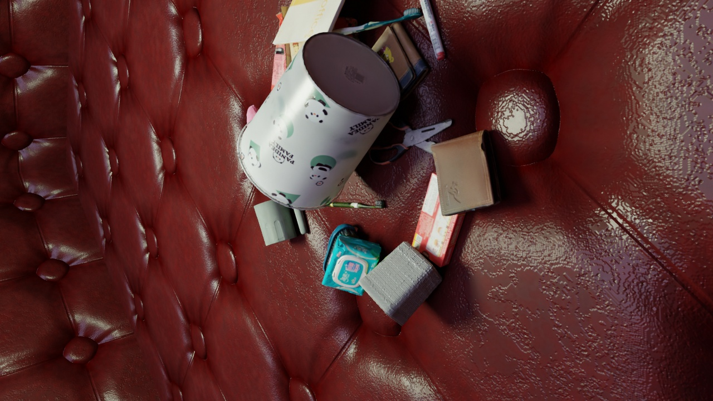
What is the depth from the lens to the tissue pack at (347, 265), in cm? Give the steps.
Opposite edges: (359, 238), (343, 291)
Physical span across the view ≈ 11.2 cm
Span in the image = sqrt((359 - 343)^2 + (291 - 238)^2) = 55 px
Focal length ≈ 510 px
Distance from the camera = focal length * physical span / span in the image = 510 * 11.2 / 55 = 103.9 cm
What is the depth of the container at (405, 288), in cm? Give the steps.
Opposite edges: (378, 306), (426, 258)
Physical span across the view ≈ 12.1 cm
Span in the image = sqrt((426 - 378)^2 + (306 - 258)^2) = 68 px
Distance from the camera = focal length * physical span / span in the image = 510 * 12.1 / 68 = 90.8 cm
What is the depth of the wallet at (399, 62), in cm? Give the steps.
Opposite edges: (384, 30), (417, 85)
Physical span across the view ≈ 11.2 cm
Span in the image = sqrt((417 - 384)^2 + (85 - 30)^2) = 64 px
Distance from the camera = focal length * physical span / span in the image = 510 * 11.2 / 64 = 89.2 cm
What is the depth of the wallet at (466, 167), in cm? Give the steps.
Opposite edges: (460, 136), (472, 210)
Physical span across the view ≈ 11.8 cm
Span in the image = sqrt((472 - 460)^2 + (210 - 136)^2) = 75 px
Distance from the camera = focal length * physical span / span in the image = 510 * 11.8 / 75 = 80.2 cm
